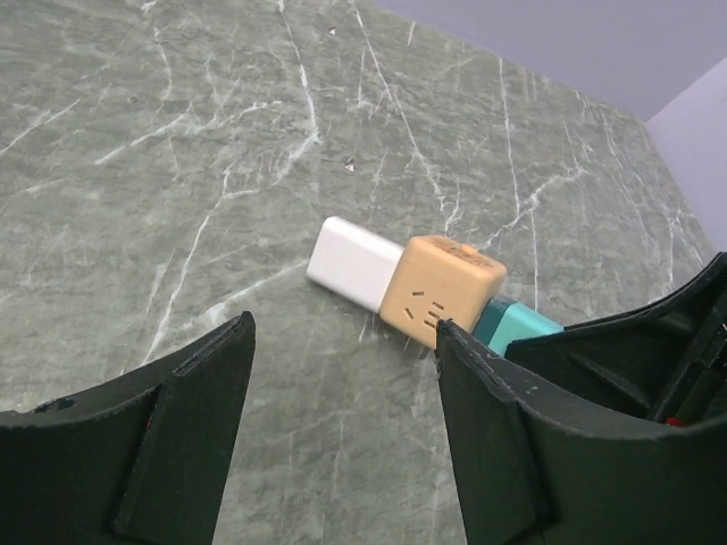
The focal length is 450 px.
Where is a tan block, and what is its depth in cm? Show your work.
Pixel: (443, 281)
Opposite edges: (397, 265), (479, 314)
Size in the image = √((479 − 397)² + (314 − 265)²) = 96 px
True size ≈ 5.9 cm
Depth = focal length × true size ÷ size in the image = 450 × 5.9 ÷ 96 = 27.7 cm
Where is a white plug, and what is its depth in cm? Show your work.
Pixel: (354, 261)
Opposite edges: (315, 246), (389, 280)
Size in the image = √((389 − 315)² + (280 − 246)²) = 81 px
True size ≈ 5.8 cm
Depth = focal length × true size ÷ size in the image = 450 × 5.8 ÷ 81 = 32.2 cm
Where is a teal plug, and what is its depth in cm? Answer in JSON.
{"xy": [506, 323], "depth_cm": 26.7}
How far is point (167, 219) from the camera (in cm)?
29.6
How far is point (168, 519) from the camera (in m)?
0.086
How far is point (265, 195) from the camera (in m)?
0.341
